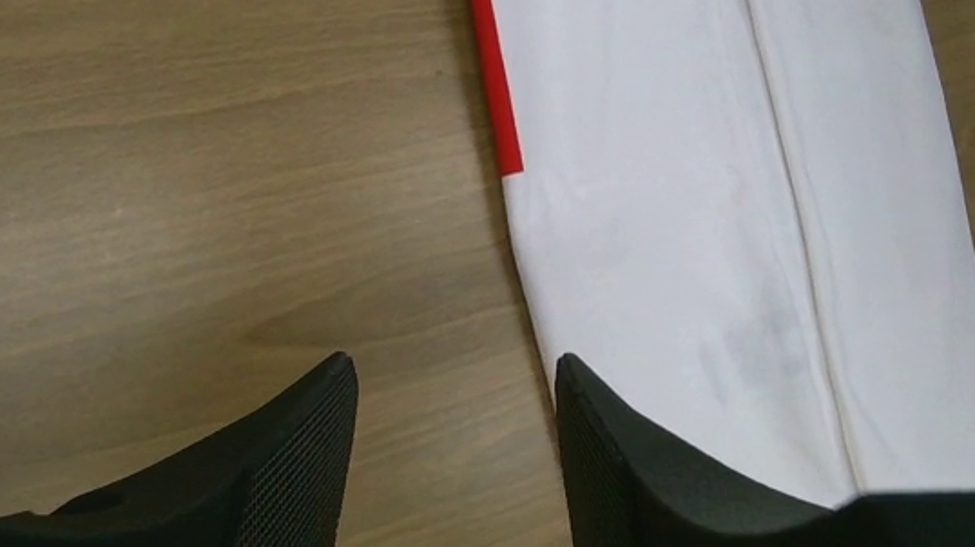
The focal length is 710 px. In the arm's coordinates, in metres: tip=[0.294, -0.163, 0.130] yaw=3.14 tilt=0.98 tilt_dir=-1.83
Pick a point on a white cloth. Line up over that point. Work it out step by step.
White cloth: pixel (736, 198)
Spot straight below the gripper: (351, 350)
Offset right in the image ~ 0.162 m
Offset up in the image ~ 0.062 m
Image right, in the arm's axes = (cos(yaw), sin(yaw)) = (cos(3.14), sin(3.14)) = (-1.000, 0.002)
Image up, in the arm's axes = (-sin(yaw), cos(yaw)) = (-0.002, -1.000)
Move = offset right * image right + offset up * image up = 0.162 * (-1.000, 0.002) + 0.062 * (-0.002, -1.000) = (-0.162, -0.062) m
New position = tip + move = (0.294, -0.163) + (-0.162, -0.062) = (0.132, -0.225) m
Distance to move = sqrt((-0.162)**2 + (-0.062)**2) = 0.173 m
Lined up already (within 0.02 m)? 0.173 >= 0.02, so no
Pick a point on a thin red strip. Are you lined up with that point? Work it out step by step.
Thin red strip: pixel (506, 140)
Spot straight below the gripper: (351, 350)
Offset right in the image ~ 0.056 m
Offset up in the image ~ 0.079 m
Image right, in the arm's axes = (cos(yaw), sin(yaw)) = (cos(3.14), sin(3.14)) = (-1.000, 0.002)
Image up, in the arm's axes = (-sin(yaw), cos(yaw)) = (-0.002, -1.000)
Move = offset right * image right + offset up * image up = 0.056 * (-1.000, 0.002) + 0.079 * (-0.002, -1.000) = (-0.056, -0.079) m
New position = tip + move = (0.294, -0.163) + (-0.056, -0.079) = (0.238, -0.242) m
Distance to move = sqrt((-0.056)**2 + (-0.079)**2) = 0.097 m
Lined up (within 0.02 m)? 0.097 >= 0.02, so no
